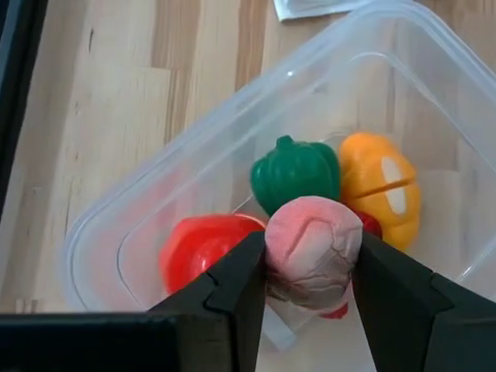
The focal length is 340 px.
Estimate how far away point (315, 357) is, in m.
0.190
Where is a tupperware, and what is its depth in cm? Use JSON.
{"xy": [385, 76], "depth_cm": 22.1}
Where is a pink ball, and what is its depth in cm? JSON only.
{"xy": [314, 225], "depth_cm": 9.0}
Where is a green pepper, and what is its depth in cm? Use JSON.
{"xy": [296, 172], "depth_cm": 16.4}
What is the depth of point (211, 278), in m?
0.071
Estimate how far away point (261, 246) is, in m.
0.092
